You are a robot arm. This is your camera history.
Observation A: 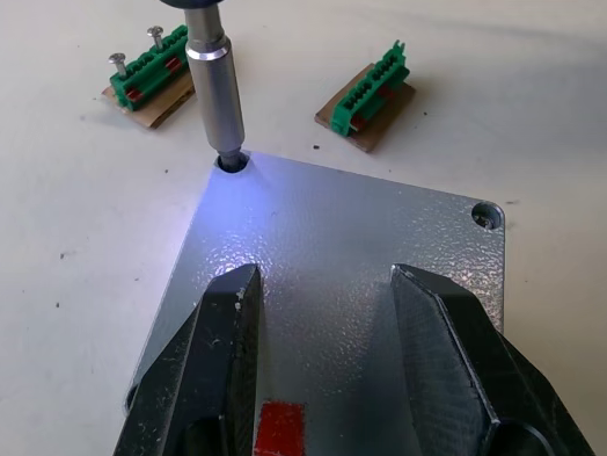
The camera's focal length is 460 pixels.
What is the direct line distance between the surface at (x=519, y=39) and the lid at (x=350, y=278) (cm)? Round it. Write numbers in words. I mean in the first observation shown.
twenty centimetres
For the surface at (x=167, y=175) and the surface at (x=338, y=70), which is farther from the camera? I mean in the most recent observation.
the surface at (x=338, y=70)
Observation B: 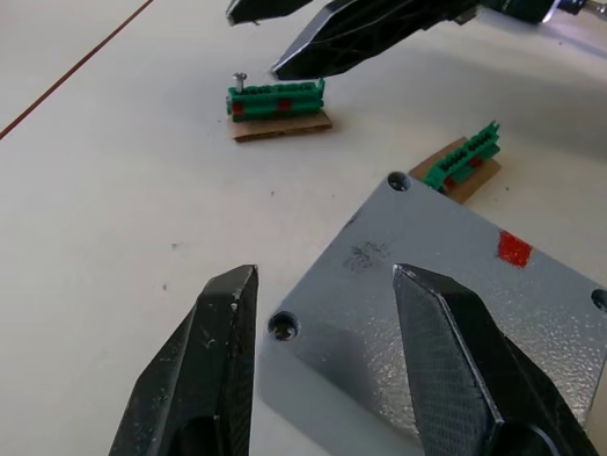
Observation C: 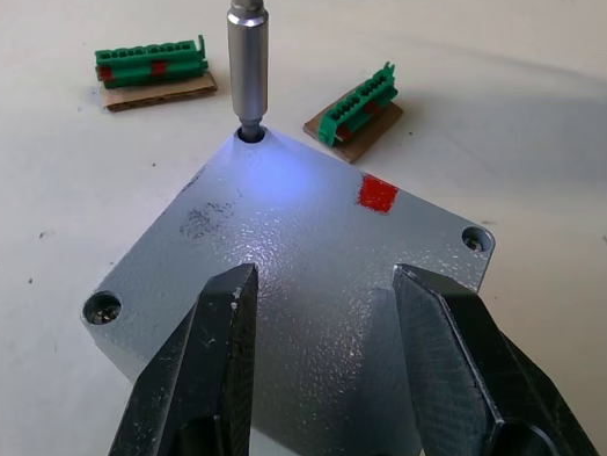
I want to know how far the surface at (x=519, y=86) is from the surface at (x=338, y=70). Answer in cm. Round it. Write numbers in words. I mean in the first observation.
nine centimetres
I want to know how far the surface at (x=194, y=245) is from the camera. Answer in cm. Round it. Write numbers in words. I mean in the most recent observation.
eleven centimetres
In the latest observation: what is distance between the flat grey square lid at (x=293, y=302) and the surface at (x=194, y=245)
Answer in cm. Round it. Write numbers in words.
three centimetres
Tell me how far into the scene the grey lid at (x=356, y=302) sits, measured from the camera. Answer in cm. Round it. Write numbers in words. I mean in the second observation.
twelve centimetres
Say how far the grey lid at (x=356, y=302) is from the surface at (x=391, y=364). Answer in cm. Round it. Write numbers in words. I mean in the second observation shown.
two centimetres
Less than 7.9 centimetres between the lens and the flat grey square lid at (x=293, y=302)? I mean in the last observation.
nope
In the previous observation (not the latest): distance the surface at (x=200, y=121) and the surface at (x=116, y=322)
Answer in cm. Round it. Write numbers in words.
eleven centimetres
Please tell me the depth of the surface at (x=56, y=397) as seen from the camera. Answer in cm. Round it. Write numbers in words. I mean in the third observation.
thirteen centimetres
